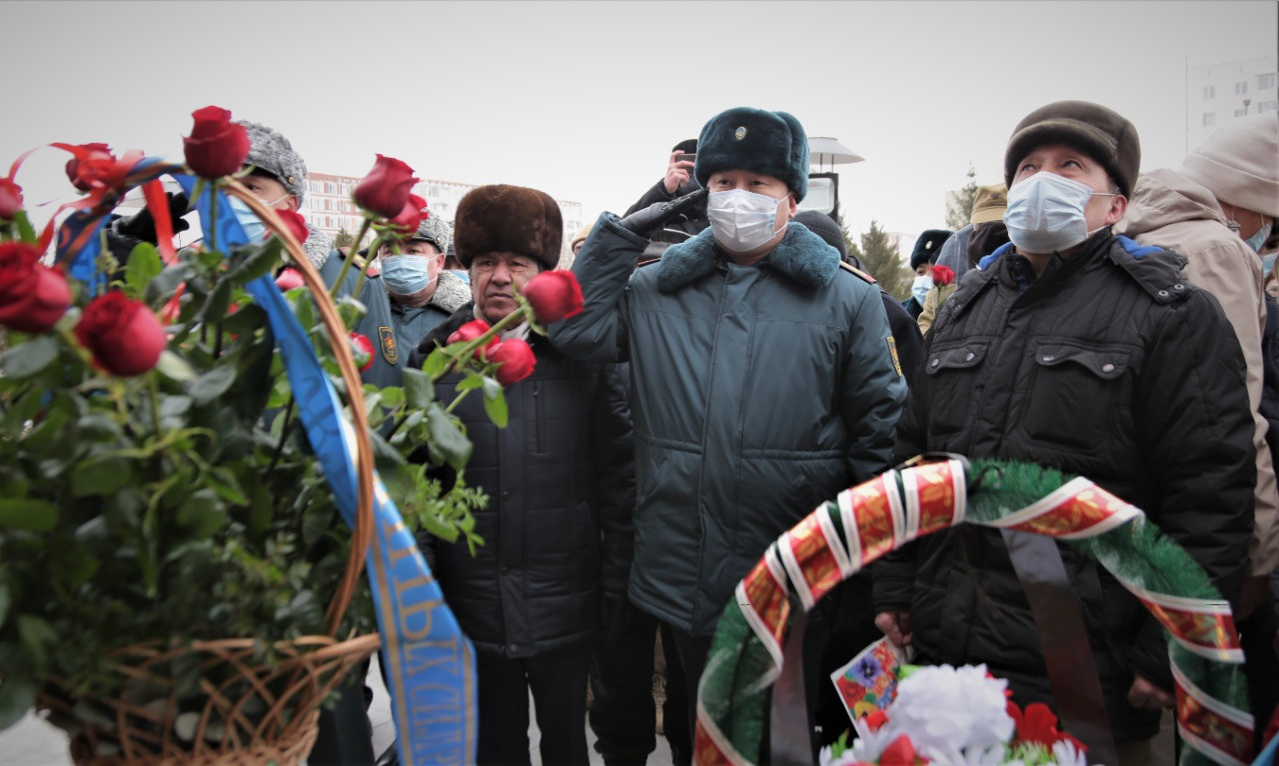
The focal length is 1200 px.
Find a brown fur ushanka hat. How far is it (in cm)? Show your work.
Position in the image: (508, 223)
Edges: (453, 220), (563, 227)
Apparent span = √((563 - 453)² + (227 - 220)²) = 110 px
True span ≈ 23.6 cm
Distance from the camera = focal length · true span / apparent span = 1200 · 23.6 / 110 = 257.5 cm
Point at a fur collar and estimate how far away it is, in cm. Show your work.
Position in the image: (781, 259)
Edges: (657, 264), (838, 255)
Apparent span = √((838 - 657)² + (264 - 255)²) = 181 px
True span ≈ 37.0 cm
Distance from the camera = focal length · true span / apparent span = 1200 · 37.0 / 181 = 245.3 cm
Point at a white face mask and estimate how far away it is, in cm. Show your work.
Position in the image: (1047, 213)
Edges: (1008, 231), (1108, 195)
Apparent span = √((1108 - 1008)² + (231 - 195)²) = 106 px
True span ≈ 19.2 cm
Distance from the camera = focal length · true span / apparent span = 1200 · 19.2 / 106 = 217.4 cm
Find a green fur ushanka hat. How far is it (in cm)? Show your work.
Position in the image: (754, 146)
Edges: (697, 138), (807, 154)
Apparent span = √((807 - 697)² + (154 - 138)²) = 111 px
True span ≈ 23.0 cm
Distance from the camera = focal length · true span / apparent span = 1200 · 23.0 / 111 = 248.6 cm
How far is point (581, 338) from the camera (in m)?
2.46
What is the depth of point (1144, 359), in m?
2.01
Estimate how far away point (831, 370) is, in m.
2.38
